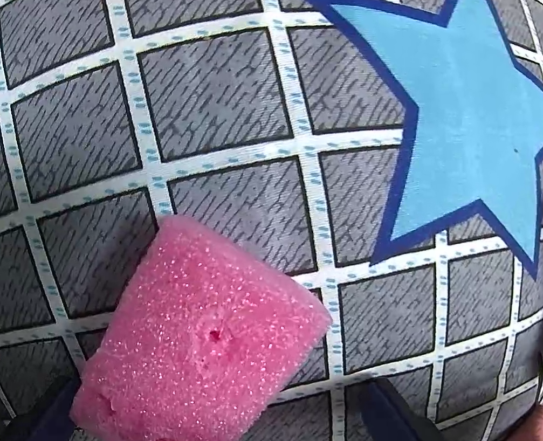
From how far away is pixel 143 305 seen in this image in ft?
0.26

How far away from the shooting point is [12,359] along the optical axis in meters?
0.09

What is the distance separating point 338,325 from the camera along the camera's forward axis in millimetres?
101

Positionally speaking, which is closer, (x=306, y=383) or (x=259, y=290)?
(x=259, y=290)

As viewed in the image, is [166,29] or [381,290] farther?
[381,290]

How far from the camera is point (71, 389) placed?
8.7 centimetres

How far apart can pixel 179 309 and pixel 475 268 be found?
10.3 cm

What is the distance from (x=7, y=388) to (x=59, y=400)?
39 mm

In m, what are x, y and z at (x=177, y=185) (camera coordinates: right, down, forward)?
(-0.025, -0.010, 0.087)

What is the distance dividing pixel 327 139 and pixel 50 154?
7.9cm

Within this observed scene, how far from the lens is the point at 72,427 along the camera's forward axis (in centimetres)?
8.2

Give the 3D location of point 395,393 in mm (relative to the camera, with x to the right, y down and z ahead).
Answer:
(44, 56, 96)

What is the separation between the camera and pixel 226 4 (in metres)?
0.08

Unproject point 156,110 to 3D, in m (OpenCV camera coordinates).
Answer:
(-0.030, -0.031, 0.083)

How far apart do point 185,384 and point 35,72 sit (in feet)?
0.34

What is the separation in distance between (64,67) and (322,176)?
0.08m

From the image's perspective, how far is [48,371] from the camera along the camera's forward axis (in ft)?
0.29

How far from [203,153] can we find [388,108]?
2.20 inches

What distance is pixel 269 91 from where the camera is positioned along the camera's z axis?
87 millimetres

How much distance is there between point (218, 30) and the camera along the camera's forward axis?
0.08 meters
